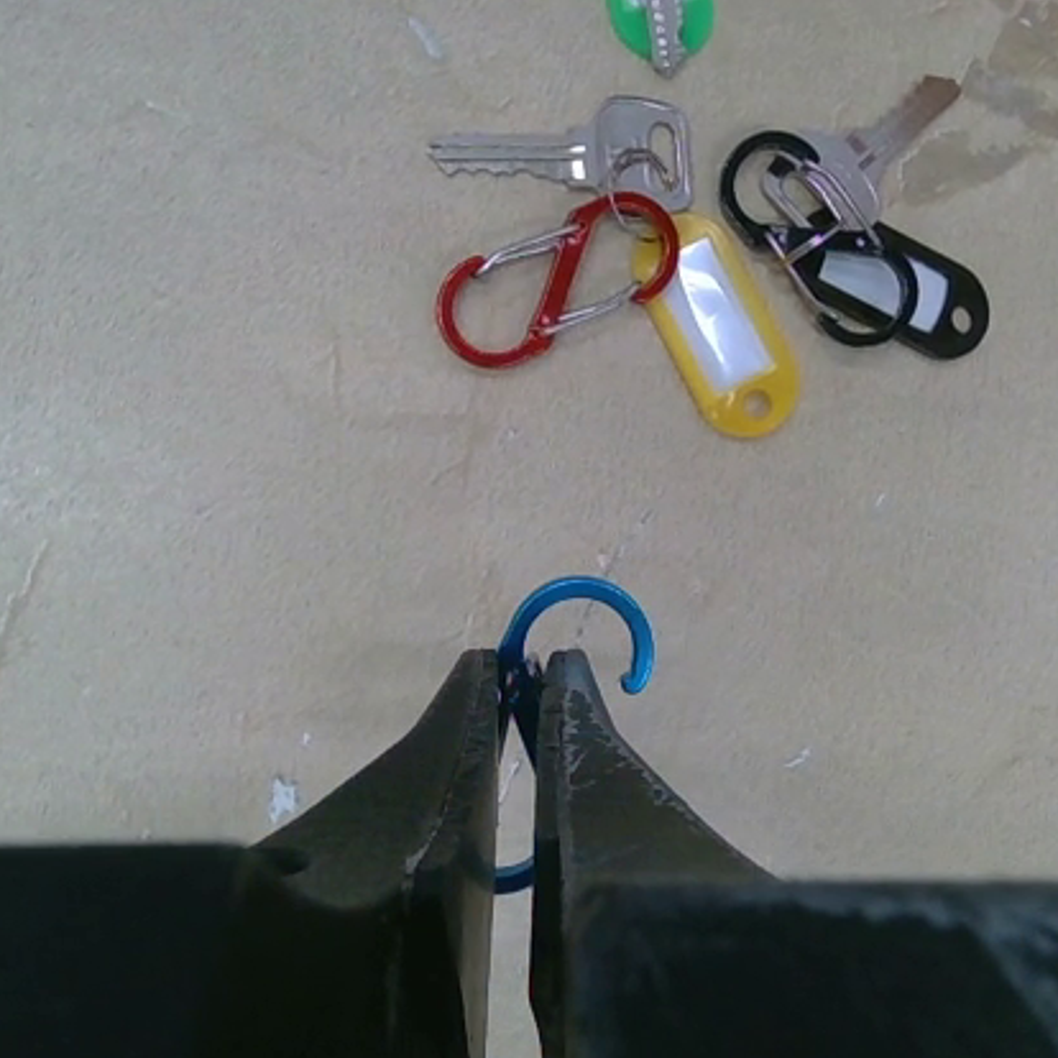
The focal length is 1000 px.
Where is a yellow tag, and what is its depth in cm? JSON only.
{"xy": [737, 364], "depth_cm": 20.6}
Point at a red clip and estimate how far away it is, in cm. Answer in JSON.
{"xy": [566, 244], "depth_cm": 19.5}
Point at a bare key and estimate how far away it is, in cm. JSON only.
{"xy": [606, 154], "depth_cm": 20.1}
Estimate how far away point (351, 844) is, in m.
0.08
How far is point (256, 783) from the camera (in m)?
0.19
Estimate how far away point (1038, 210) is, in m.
0.23
